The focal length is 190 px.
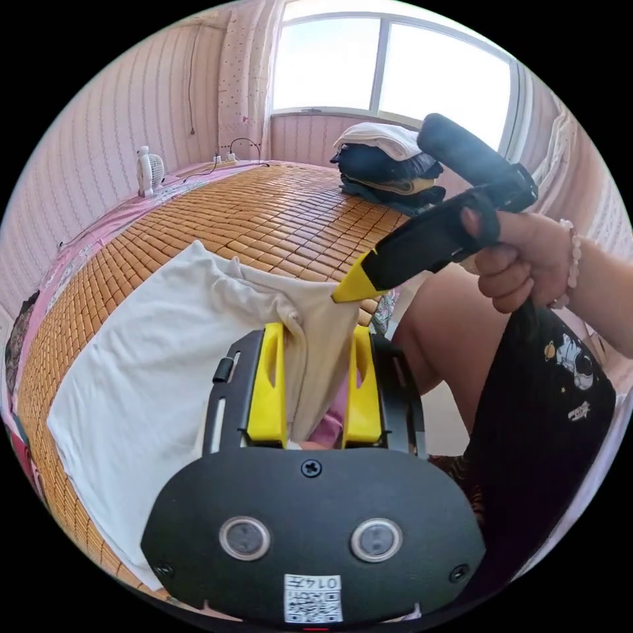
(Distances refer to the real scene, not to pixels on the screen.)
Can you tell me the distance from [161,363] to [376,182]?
1.982 feet

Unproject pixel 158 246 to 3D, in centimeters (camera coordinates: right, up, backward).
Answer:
(-36.4, 17.2, -30.5)

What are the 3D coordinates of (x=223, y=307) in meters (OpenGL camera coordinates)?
(-0.119, 0.019, -0.213)

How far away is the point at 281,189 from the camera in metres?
0.501

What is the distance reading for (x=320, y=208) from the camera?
419 millimetres

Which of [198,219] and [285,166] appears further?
[285,166]

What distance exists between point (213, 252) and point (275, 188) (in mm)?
392

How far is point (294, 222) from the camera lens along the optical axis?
1.189 feet

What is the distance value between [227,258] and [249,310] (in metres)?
0.140

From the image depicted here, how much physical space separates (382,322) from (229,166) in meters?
1.227

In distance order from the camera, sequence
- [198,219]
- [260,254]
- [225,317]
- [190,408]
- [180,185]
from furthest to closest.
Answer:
[180,185] → [198,219] → [260,254] → [225,317] → [190,408]

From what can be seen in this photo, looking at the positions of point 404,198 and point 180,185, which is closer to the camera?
point 404,198

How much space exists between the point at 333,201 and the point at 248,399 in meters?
0.538

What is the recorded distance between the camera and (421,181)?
386mm

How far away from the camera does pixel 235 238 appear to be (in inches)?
12.40

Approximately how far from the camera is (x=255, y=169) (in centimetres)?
71.4

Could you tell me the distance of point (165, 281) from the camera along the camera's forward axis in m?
0.219

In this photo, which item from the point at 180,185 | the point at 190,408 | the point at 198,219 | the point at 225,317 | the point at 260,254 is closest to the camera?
the point at 190,408

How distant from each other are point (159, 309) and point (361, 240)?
0.358 m

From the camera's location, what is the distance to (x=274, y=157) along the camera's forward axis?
125.5 cm

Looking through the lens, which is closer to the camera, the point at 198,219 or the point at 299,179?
the point at 198,219

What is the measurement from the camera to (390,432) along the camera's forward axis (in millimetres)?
61

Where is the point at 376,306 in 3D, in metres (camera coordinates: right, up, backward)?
(0.080, 0.022, -0.248)
